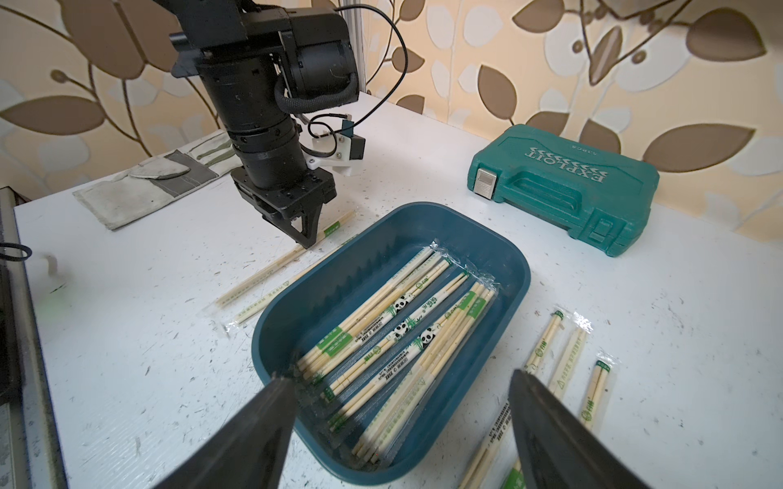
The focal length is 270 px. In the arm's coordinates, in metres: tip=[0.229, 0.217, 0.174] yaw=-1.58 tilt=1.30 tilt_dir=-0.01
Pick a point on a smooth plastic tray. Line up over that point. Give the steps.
Smooth plastic tray: pixel (324, 296)
Spot straight below the gripper: (395, 467)
Gap right in the image ≈ -0.075 m
Gap up in the image ≈ 0.140 m
Image right, in the arm's axes = (cos(yaw), sin(yaw)) = (cos(-1.58), sin(-1.58)) = (-0.009, -1.000)
Image up, in the arm's axes = (-sin(yaw), cos(yaw)) = (1.000, -0.009)
Move = gap right * image right + gap up * image up = -0.075 * (-0.009, -1.000) + 0.140 * (1.000, -0.009) = (0.141, 0.074) m
Goal = tip + move = (0.229, 0.217) + (0.141, 0.074) = (0.370, 0.291) m
Distance to move = sqrt(0.141^2 + 0.074^2) = 0.159 m
Lined up before the move (within 0.02 m)? 0.159 >= 0.02, so no
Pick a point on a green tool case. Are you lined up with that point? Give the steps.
Green tool case: pixel (588, 189)
Spot straight below the gripper: (395, 467)
Gap right in the image ≈ 0.272 m
Gap up in the image ≈ 0.303 m
Image right, in the arm's axes = (cos(yaw), sin(yaw)) = (cos(-1.58), sin(-1.58)) = (-0.009, -1.000)
Image up, in the arm's axes = (-sin(yaw), cos(yaw)) = (1.000, -0.009)
Move = gap right * image right + gap up * image up = 0.272 * (-0.009, -1.000) + 0.303 * (1.000, -0.009) = (0.301, -0.275) m
Goal = tip + move = (0.229, 0.217) + (0.301, -0.275) = (0.530, -0.058) m
Distance to move = sqrt(0.301^2 + (-0.275)^2) = 0.408 m
Lined up (within 0.02 m)? 0.408 >= 0.02, so no
